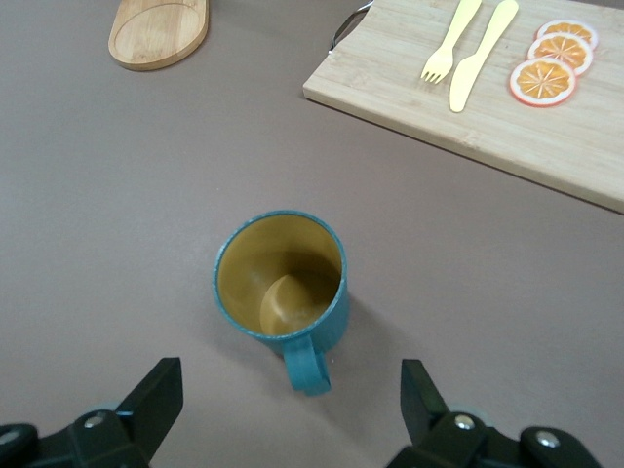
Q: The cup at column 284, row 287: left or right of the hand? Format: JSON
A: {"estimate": "left"}
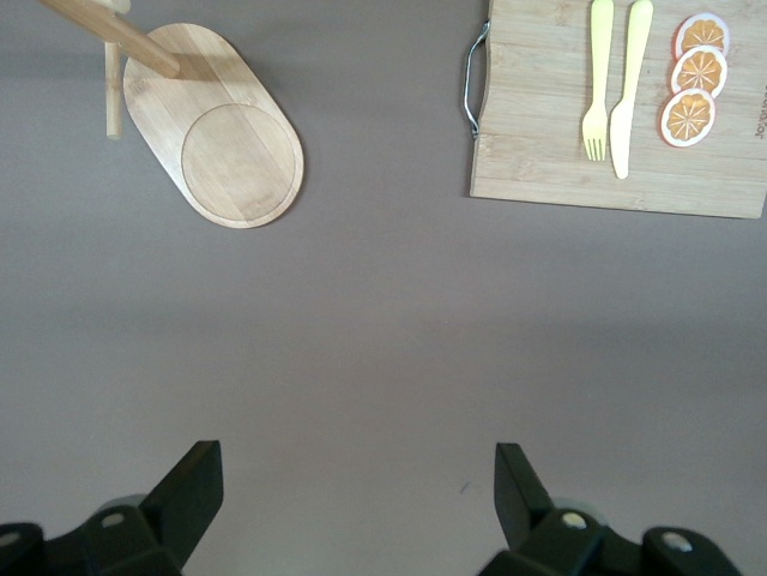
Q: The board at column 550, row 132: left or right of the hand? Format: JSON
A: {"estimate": "right"}
